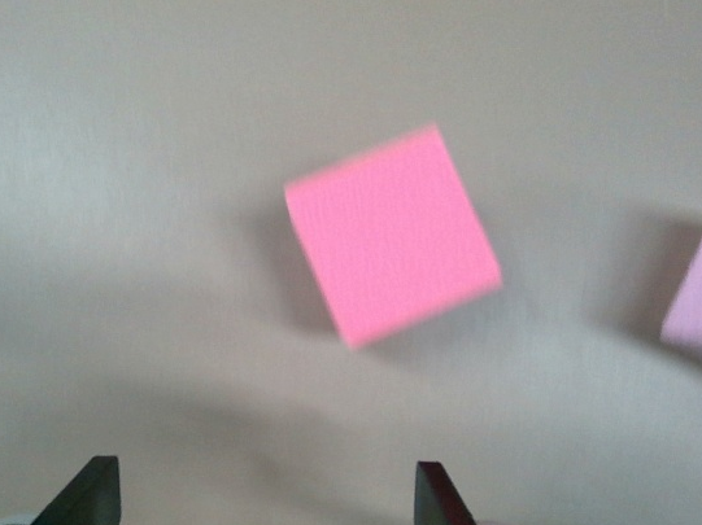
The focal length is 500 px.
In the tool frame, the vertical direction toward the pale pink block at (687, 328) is up.
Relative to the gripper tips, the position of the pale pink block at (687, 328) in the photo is higher.
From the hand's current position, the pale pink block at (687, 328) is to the right.
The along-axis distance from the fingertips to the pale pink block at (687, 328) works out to 6.2 centimetres.
